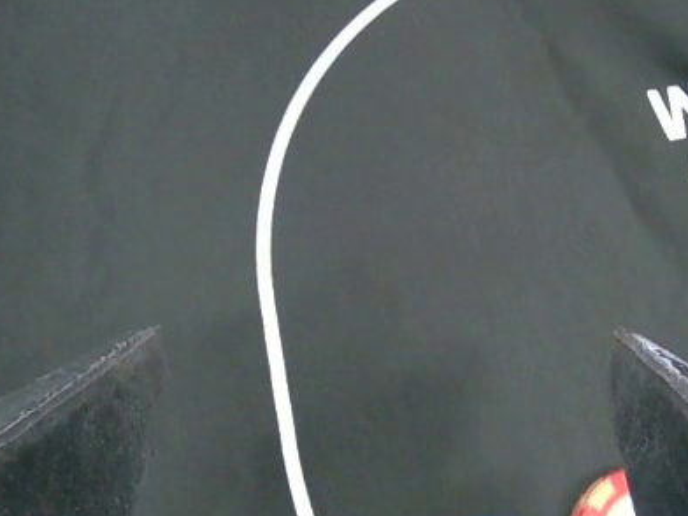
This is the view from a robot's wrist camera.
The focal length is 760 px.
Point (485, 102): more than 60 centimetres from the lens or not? No
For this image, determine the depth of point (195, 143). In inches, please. 10.7 inches
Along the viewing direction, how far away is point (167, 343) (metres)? 0.235 metres
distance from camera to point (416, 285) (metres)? 0.240 metres
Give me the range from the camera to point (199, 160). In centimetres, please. 26.8 centimetres
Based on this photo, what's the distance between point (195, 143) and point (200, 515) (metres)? 0.127 metres
